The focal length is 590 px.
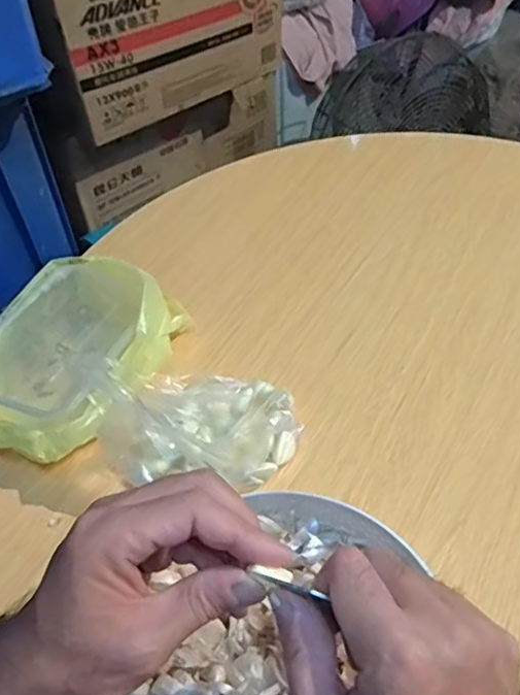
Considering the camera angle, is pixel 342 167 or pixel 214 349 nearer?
pixel 214 349

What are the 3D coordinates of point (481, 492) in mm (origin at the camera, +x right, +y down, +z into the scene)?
(188, 123, 483)

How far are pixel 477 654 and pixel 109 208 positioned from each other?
968mm

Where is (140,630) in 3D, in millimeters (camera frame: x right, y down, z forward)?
(-50, 119, 247)

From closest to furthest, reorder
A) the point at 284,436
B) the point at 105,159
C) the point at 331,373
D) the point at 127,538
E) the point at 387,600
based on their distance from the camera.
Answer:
the point at 387,600
the point at 127,538
the point at 284,436
the point at 331,373
the point at 105,159

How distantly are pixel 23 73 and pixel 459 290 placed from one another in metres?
0.558

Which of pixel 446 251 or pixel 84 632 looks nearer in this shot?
pixel 84 632

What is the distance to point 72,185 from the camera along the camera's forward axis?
0.962 m

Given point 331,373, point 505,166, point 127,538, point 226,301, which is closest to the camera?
point 127,538

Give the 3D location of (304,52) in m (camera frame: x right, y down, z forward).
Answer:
(0.106, -0.691, 1.398)

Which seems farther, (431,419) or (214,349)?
(214,349)

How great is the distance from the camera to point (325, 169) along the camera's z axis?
2.732 ft

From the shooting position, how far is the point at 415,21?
4.584 feet

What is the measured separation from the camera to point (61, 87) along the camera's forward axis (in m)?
0.856

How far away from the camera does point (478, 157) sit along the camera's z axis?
82.4 centimetres

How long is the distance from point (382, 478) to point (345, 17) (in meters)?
1.275

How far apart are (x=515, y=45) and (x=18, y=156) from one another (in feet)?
4.168

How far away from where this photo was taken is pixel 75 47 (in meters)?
0.814

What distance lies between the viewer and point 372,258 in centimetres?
69.2

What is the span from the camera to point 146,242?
750mm

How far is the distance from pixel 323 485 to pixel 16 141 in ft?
2.054

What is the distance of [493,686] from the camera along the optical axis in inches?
8.72

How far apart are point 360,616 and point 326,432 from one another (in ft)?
1.047
